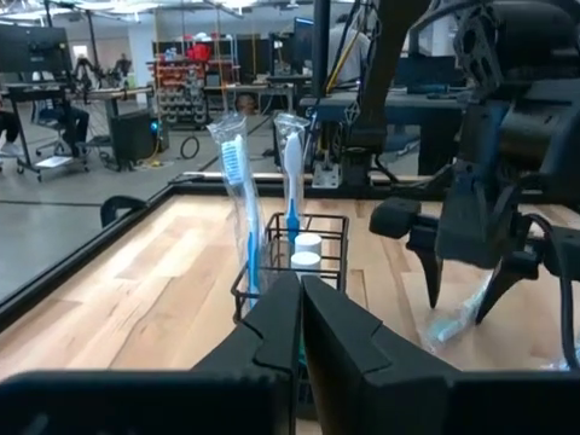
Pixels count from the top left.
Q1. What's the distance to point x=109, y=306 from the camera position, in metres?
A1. Roughly 0.431 m.

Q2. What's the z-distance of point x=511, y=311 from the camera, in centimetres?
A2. Roughly 43.5 cm.

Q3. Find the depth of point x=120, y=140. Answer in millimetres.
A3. Roughly 3643 mm.

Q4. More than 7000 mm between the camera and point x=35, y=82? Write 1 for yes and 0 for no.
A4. 0

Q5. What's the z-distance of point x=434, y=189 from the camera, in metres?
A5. Roughly 0.772 m.

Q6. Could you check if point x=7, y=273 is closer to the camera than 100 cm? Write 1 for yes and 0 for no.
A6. 0

